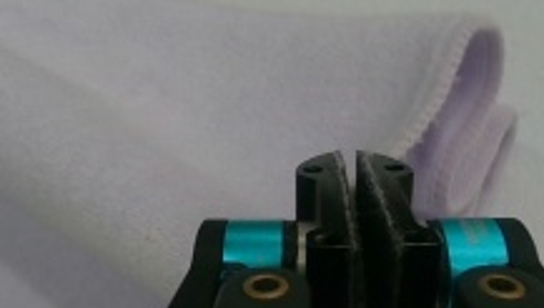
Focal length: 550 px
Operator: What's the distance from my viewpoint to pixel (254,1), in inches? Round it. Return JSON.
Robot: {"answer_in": 11}
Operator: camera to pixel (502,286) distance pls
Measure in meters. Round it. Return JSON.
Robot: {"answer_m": 0.07}
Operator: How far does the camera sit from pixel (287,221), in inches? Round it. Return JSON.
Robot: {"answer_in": 3}
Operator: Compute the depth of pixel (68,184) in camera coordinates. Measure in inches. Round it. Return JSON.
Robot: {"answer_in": 6}
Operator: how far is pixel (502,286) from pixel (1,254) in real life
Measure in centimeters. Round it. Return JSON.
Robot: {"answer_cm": 17}
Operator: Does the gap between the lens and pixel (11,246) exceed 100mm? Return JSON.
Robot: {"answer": true}
